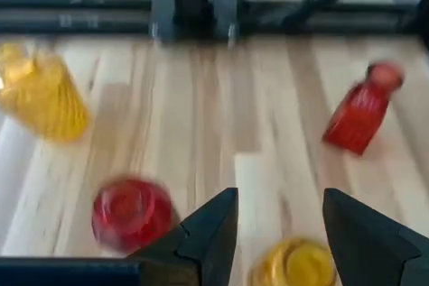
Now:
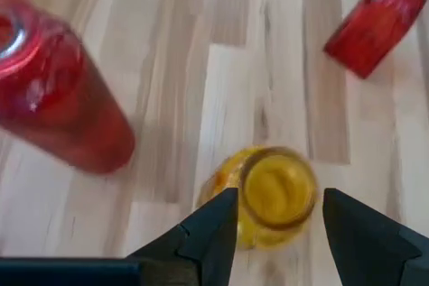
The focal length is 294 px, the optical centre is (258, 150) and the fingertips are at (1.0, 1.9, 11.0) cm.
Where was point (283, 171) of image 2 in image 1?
[311, 256]
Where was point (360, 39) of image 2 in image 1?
[349, 129]
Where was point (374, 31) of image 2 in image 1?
[357, 123]
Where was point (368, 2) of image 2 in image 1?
[347, 105]
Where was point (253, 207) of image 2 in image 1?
[294, 282]
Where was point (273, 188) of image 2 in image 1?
[304, 268]
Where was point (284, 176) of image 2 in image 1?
[314, 259]
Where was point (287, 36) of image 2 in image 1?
[292, 136]
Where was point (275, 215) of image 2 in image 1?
out of view
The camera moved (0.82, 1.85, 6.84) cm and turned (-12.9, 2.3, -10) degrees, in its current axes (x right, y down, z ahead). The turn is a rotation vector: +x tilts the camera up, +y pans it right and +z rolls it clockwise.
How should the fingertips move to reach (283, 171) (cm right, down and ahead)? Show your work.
Same point in image 1: (311, 256)
Lens distortion: small, but the shift is too small to rely on once the turn is undone
Depth ~ 13.0 cm
Right of the camera = (x - centre x) * depth / focal length = (283 - 258) * 13.0 / 294 = 1.1 cm
Down from the camera = (y - centre y) * depth / focal length = (171 - 150) * 13.0 / 294 = 0.9 cm
From the fingertips = (right, down, depth) - fingertips = (1.1, 0.9, 13.0) - (1.0, 1.9, 11.0) = (0.1, -1.0, 2.0) cm
Between the fingers? no
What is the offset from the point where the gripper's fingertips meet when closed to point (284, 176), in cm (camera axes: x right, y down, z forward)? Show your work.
Same point in image 1: (314, 259)
Lens distortion: small, but the shift is too small to rely on once the turn is undone
Depth ~ 13.1 cm
Right of the camera = (x - centre x) * depth / focal length = (284 - 258) * 13.1 / 294 = 1.2 cm
Down from the camera = (y - centre y) * depth / focal length = (176 - 150) * 13.1 / 294 = 1.2 cm
From the fingertips = (right, down, depth) - fingertips = (1.2, 1.2, 13.1) - (1.0, 1.9, 11.0) = (0.2, -0.7, 2.1) cm
Between the fingers? no
